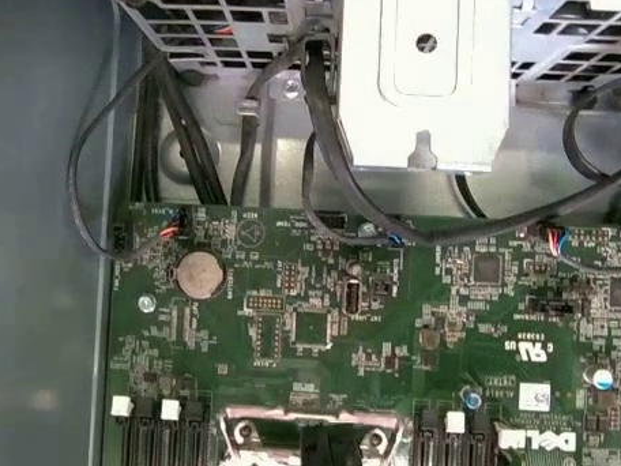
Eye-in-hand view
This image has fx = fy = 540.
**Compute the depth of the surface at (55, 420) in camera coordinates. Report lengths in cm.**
It's about 19.6 cm away.

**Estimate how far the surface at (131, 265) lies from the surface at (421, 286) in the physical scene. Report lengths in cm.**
Looks like 12.6 cm.

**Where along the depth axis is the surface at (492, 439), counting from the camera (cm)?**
Approximately 22.4 cm.

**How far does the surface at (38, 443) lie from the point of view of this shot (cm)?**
About 18.5 cm from the camera.

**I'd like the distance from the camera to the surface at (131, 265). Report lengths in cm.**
Roughly 23.6 cm.

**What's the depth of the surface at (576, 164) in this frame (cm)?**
About 22.1 cm from the camera.

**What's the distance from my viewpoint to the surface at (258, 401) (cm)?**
About 23.4 cm from the camera.

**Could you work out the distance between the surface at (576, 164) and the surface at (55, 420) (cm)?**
Around 22.5 cm.

